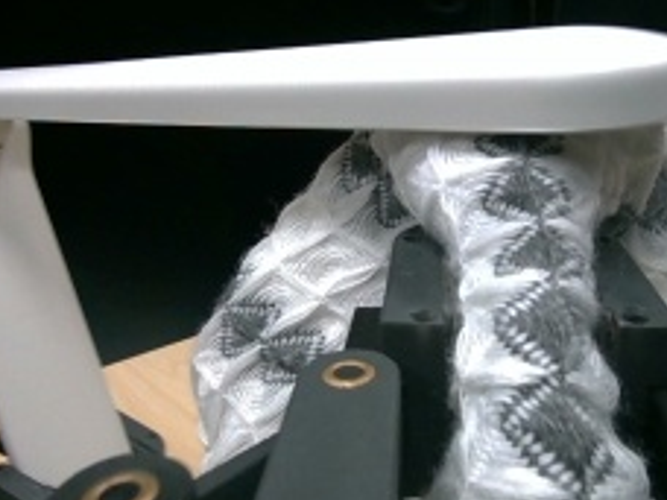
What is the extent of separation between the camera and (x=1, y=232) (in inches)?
9.84

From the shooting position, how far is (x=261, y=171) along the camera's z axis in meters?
1.460

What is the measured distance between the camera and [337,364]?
73 millimetres

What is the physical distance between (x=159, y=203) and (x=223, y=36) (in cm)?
36.4

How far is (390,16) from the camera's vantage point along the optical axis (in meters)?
1.558

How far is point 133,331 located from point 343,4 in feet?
2.800

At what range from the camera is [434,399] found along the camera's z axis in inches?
2.96

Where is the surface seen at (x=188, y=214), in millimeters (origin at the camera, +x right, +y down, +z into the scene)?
(-293, -75, 1396)

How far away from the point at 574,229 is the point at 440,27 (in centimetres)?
169.6

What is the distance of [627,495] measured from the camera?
0.199ft

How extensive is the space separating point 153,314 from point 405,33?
89.8 cm

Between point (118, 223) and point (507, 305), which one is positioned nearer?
point (507, 305)

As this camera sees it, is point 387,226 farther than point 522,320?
Yes

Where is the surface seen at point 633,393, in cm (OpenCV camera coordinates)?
(3.6, 1.7, 7.1)

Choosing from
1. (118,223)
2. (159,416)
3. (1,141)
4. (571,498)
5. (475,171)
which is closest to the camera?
(571,498)

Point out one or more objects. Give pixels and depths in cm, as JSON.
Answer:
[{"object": "cloth", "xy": [528, 261], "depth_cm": 7.4}]

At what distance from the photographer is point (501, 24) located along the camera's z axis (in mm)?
1628

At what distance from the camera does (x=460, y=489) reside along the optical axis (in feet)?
0.218
